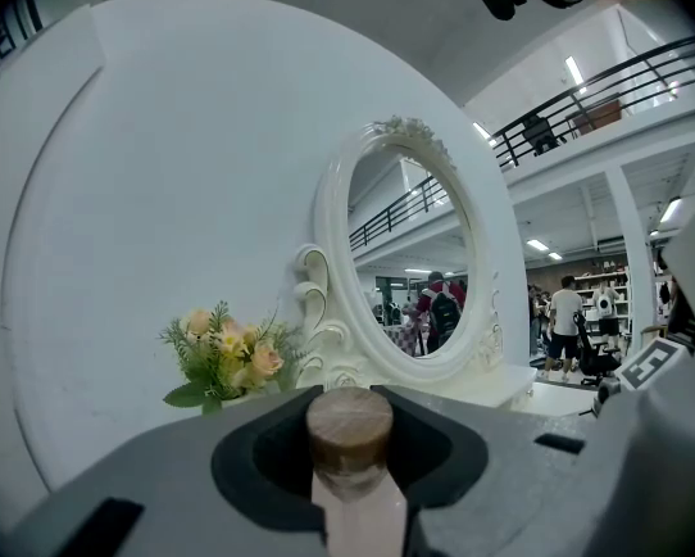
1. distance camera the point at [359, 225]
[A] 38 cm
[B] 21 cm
A
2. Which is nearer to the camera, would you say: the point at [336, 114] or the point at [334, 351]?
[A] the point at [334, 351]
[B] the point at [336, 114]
A
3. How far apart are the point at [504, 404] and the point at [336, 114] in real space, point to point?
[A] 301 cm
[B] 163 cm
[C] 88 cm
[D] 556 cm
C
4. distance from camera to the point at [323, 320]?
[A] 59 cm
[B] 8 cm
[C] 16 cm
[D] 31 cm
D
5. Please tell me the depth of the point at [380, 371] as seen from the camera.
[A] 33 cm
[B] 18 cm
A
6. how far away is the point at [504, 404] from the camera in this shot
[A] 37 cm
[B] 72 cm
A
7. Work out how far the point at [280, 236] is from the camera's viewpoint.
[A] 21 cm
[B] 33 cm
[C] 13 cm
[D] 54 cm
B
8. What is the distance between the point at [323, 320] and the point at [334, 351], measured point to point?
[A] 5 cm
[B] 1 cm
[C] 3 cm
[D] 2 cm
A
